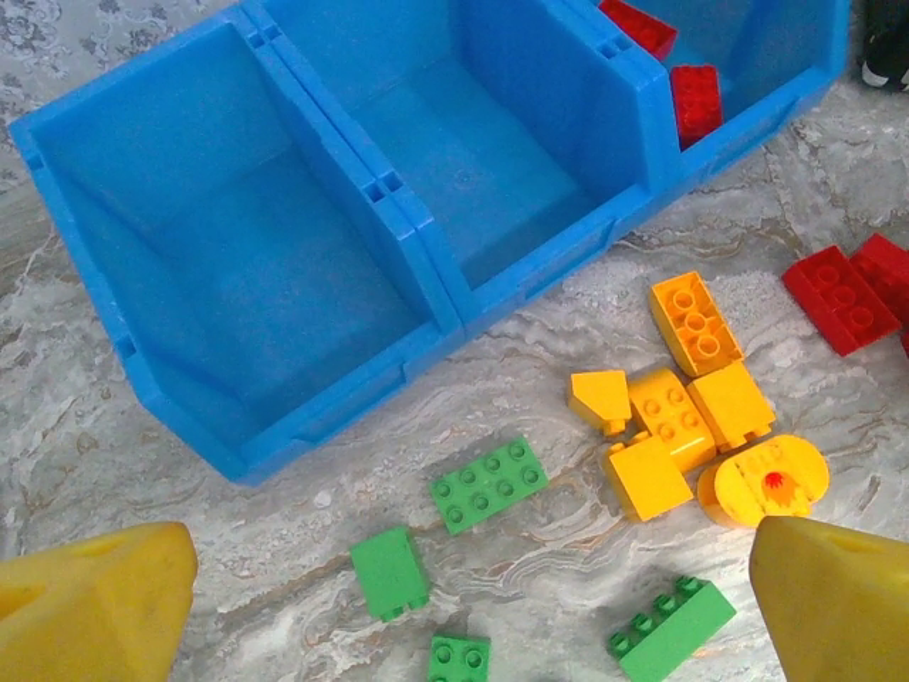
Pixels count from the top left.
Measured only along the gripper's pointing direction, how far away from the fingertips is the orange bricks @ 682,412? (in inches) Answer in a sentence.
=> Along the tool axis, the orange bricks @ 682,412 sits beyond the tool tip by 8 inches.
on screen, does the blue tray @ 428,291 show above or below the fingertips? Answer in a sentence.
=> In the image, the blue tray @ 428,291 is above the fingertips.
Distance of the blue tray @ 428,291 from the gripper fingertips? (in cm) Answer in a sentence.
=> The blue tray @ 428,291 is located 21 centimeters from the end effector's fingertips.
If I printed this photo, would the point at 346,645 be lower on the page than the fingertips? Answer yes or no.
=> Yes.
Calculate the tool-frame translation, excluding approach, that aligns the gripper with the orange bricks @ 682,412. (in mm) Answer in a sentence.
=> To line the gripper up with the orange bricks @ 682,412 in its own frame, it should move 126 millimeters to the right and 107 millimeters down.
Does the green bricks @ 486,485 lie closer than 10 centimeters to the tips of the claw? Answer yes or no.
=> No
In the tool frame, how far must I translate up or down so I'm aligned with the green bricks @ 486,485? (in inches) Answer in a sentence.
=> For the arm to point straight at the green bricks @ 486,485, its up/down shift in the gripper's frame is 6 inches down.
